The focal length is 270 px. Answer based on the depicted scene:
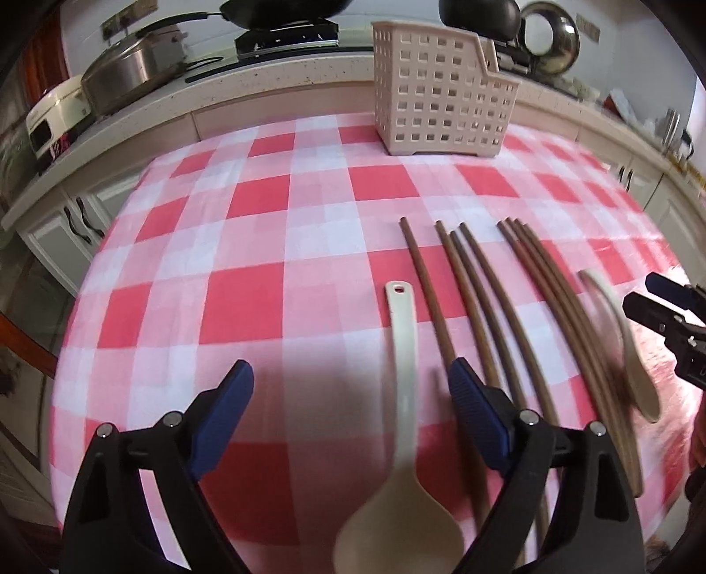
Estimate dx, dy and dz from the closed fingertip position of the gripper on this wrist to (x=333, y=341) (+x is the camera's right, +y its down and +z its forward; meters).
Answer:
(-0.010, -0.007, 0.017)

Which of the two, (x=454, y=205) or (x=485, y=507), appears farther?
(x=454, y=205)

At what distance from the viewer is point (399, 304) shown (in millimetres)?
157

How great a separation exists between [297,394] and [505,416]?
99mm

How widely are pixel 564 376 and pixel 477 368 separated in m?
0.065

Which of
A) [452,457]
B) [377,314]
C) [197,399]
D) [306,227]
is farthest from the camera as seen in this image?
[306,227]

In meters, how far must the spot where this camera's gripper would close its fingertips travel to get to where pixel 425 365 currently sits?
0.041

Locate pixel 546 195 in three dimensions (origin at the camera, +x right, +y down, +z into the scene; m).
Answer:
(0.215, -0.105, 0.231)

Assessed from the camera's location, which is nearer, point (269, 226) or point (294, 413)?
point (294, 413)

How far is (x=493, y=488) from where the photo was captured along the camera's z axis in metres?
0.097

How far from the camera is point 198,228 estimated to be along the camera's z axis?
0.680 ft

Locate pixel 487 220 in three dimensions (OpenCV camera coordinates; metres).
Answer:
(0.113, -0.058, 0.202)

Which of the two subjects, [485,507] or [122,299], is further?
[122,299]

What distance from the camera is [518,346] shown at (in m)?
0.140

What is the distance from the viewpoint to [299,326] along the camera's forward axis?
0.154 m

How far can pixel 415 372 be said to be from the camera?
0.446 ft

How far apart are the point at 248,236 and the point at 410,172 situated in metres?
0.160

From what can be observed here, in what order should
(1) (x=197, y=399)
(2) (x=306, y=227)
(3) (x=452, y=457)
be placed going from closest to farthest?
(1) (x=197, y=399) → (3) (x=452, y=457) → (2) (x=306, y=227)

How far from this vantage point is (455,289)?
165mm

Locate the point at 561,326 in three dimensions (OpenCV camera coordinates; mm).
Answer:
(142, 24, 144)

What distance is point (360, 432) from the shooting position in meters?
0.120

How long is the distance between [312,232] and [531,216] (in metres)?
0.199

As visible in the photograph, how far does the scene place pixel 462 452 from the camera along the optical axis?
0.363 feet

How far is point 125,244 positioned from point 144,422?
0.620 feet

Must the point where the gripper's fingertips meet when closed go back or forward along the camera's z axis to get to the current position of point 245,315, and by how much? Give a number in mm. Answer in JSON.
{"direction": "forward", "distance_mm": 28}

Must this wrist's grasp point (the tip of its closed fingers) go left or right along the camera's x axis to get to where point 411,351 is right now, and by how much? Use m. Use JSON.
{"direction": "right", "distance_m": 0.032}
